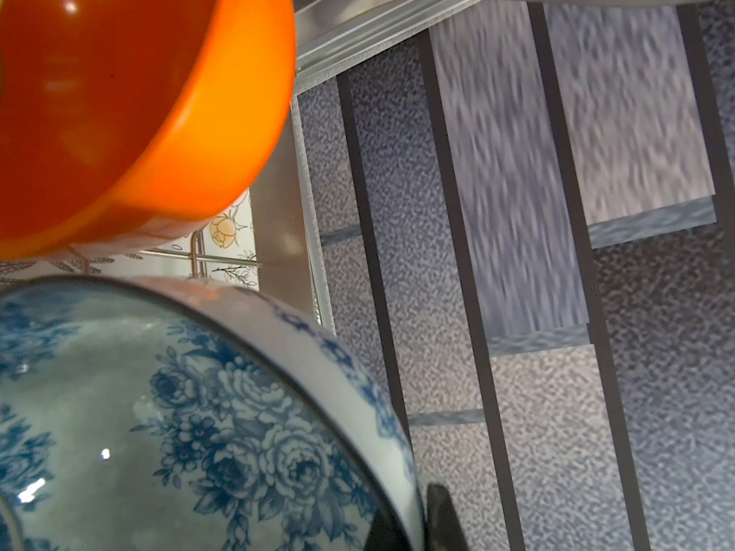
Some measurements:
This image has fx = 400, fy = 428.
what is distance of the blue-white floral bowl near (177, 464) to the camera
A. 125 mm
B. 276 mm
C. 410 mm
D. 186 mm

A

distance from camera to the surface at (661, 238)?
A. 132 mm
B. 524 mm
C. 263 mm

C

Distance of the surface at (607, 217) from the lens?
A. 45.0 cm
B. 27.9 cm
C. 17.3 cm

B

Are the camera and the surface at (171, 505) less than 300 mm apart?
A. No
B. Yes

B

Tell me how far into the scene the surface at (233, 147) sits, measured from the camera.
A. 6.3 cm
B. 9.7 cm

B

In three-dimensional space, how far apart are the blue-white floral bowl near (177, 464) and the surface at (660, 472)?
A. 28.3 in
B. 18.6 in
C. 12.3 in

C

